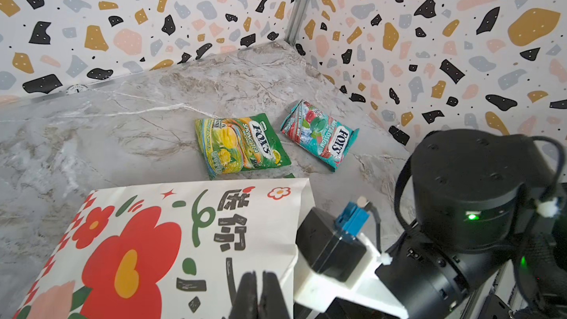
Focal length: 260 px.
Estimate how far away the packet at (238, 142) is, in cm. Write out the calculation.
Physical size ≈ 16.3 cm
Edge pixels: (200, 150), (277, 136)
Size in pixels = √((277 − 200)² + (150 − 136)²) = 78 px
Distance = focal length × physical size / size in pixels = 260 × 16.3 / 78 = 54.3 cm
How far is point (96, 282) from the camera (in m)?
0.187
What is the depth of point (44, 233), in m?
0.360
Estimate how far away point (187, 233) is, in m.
0.180
